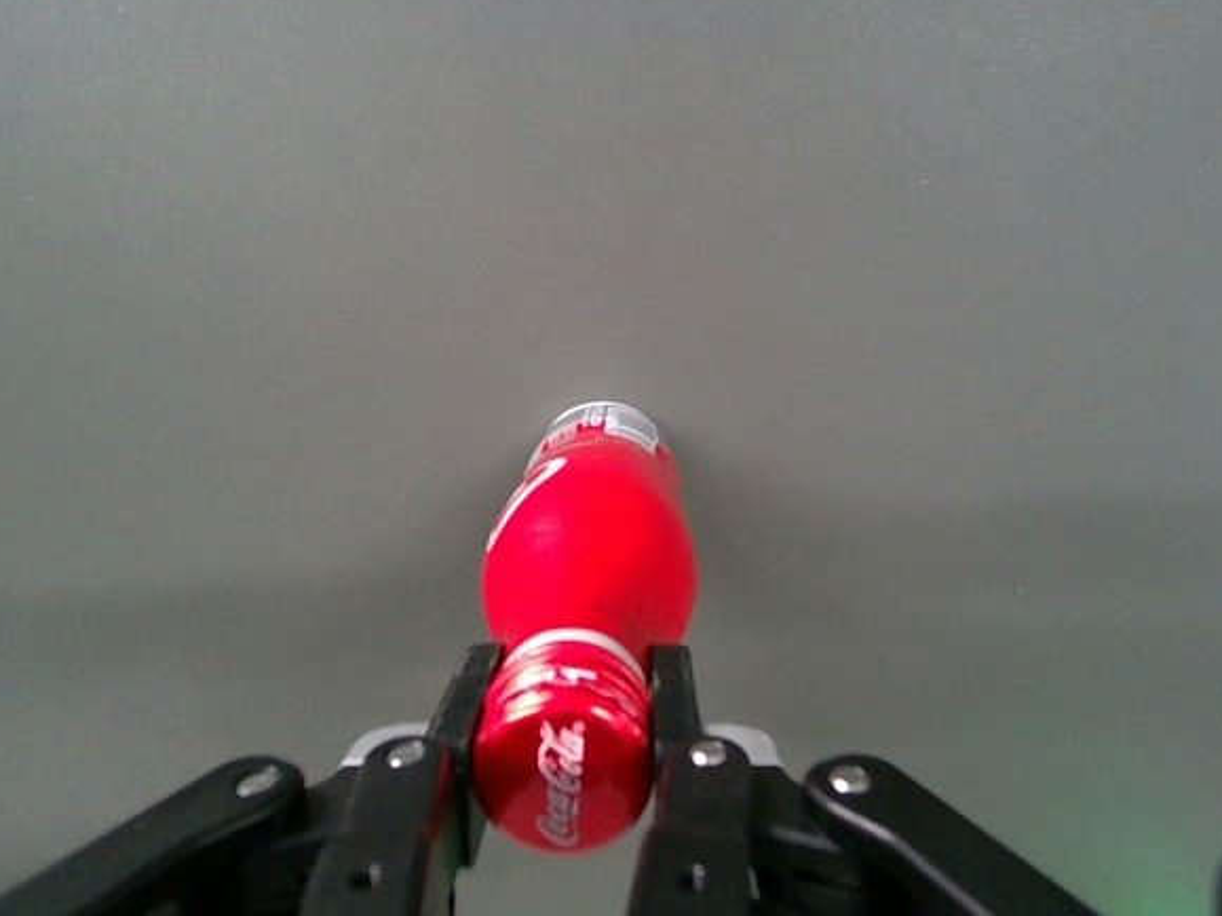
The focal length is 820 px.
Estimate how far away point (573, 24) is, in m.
0.271
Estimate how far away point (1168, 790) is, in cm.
33.2
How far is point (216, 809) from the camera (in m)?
0.099
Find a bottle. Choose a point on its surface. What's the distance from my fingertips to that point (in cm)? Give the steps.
Where the fingertips would meet: at (566, 690), depth ~ 15.5 cm
Bottle: at (592, 562), depth ~ 16.1 cm
Forward = object depth - fingertip depth = 16.1 - 15.5 = 0.6 cm
Right of the fingertips ~ 0.5 cm
Down from the fingertips ~ -2.3 cm
Total distance = sqrt(forward**2 + right**2 + down**2) = sqrt(0.6**2 + 0.5**2 + (-2.3)**2) = 2.4 cm
